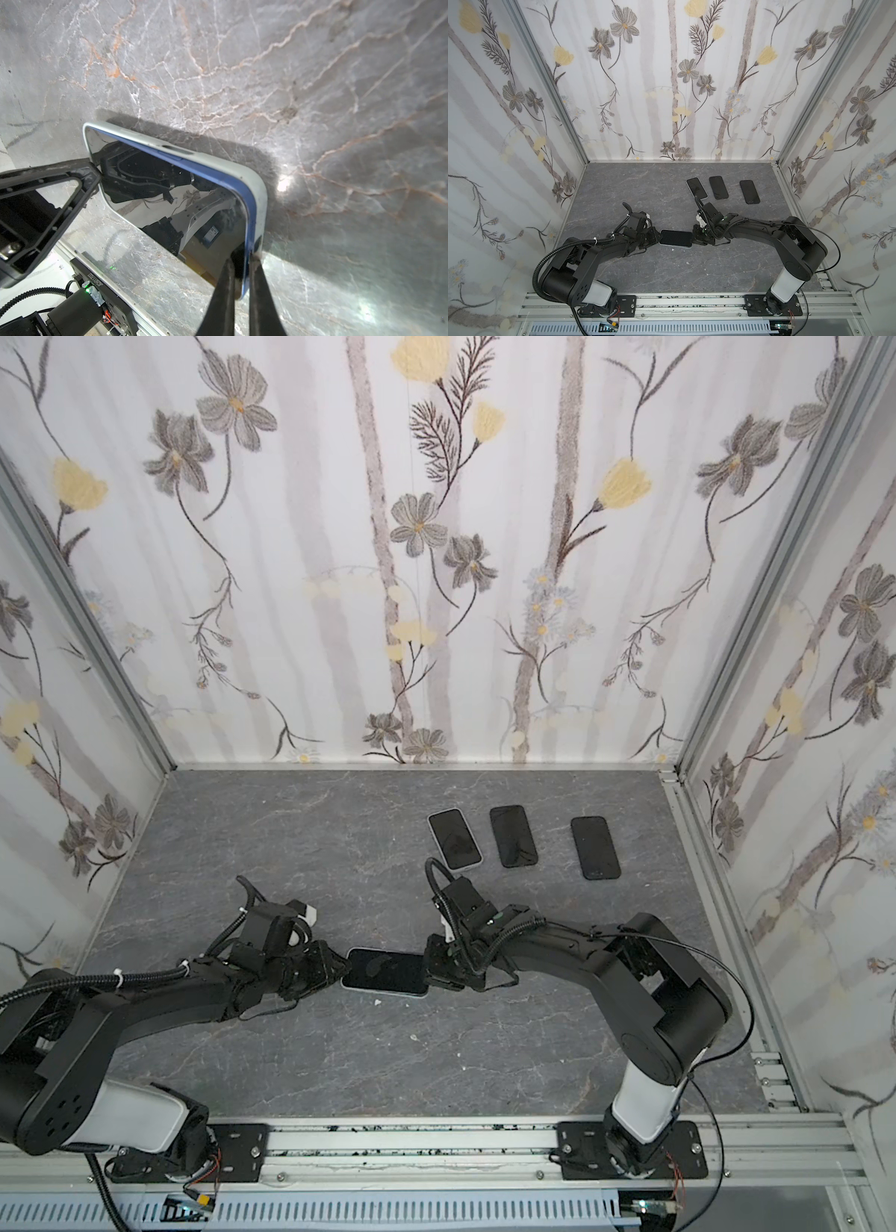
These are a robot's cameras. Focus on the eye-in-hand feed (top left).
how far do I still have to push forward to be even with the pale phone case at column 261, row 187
1.2 cm

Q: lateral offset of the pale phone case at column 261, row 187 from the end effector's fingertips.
1.1 cm to the right

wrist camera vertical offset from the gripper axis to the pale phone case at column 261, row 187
3.8 cm up

